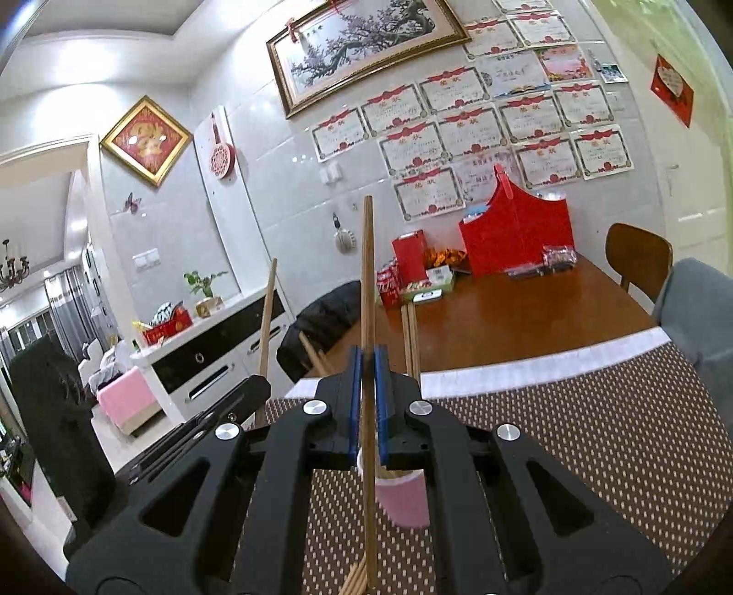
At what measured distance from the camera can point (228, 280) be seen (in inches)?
64.73

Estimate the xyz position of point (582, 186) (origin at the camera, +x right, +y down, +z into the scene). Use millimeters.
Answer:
(867, -385, 854)

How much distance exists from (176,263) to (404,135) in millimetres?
1356

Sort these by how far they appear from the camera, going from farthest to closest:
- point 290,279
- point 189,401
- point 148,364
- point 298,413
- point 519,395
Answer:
1. point 290,279
2. point 189,401
3. point 148,364
4. point 519,395
5. point 298,413

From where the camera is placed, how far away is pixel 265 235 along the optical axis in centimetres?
153.4

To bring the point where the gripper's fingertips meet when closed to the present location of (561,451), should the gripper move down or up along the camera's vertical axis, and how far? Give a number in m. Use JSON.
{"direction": "down", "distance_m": 0.170}

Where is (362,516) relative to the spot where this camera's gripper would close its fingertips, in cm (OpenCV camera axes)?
(-0.8, 25.2, 13.0)

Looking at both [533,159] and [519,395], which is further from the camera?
[533,159]

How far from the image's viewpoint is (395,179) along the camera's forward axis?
3.815ft

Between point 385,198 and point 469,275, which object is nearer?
point 469,275

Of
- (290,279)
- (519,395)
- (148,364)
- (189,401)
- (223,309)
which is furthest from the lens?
(290,279)

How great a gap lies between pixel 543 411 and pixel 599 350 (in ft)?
0.56

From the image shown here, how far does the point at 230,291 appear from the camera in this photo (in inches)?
64.67

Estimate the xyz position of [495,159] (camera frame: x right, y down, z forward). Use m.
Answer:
(0.509, -0.490, 0.971)

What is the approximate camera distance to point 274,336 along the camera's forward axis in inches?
58.89

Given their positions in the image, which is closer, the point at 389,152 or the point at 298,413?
the point at 298,413

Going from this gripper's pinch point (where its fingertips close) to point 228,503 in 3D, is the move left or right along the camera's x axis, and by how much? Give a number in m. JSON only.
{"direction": "left", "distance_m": 0.033}

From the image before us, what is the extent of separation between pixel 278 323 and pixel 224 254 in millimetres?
599

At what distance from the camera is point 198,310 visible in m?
1.22

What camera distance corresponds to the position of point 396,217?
1220 mm

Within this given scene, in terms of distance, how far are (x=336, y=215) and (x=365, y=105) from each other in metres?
0.55

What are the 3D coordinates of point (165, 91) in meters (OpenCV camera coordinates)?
(-1.409, -1.327, 1.235)

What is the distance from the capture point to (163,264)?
1.25m

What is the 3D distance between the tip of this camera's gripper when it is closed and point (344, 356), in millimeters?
626

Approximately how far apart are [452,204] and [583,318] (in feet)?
2.48

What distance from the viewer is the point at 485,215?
0.90 metres

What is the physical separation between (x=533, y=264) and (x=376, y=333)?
584 mm
